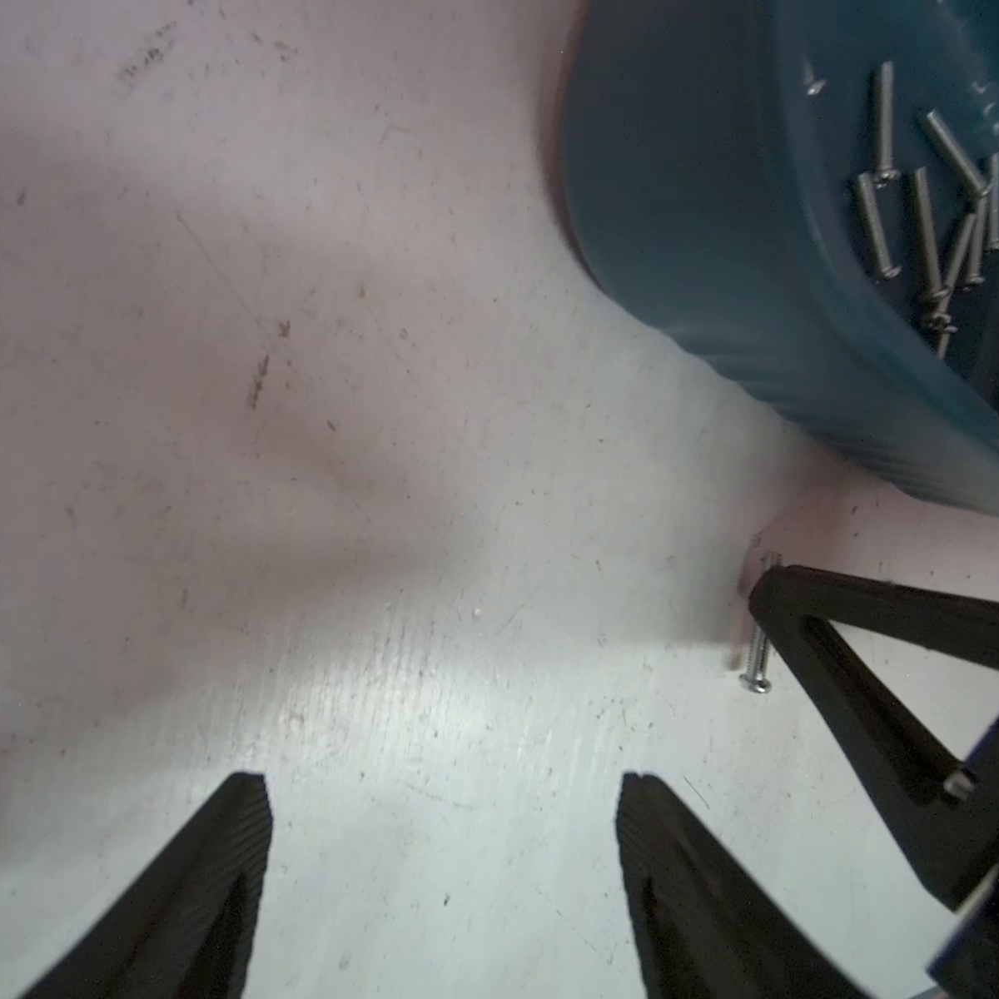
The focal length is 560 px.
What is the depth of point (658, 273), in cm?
11.6
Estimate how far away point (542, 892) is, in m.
0.164
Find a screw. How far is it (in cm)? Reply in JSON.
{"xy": [889, 268], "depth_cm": 18.6}
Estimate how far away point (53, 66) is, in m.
0.092
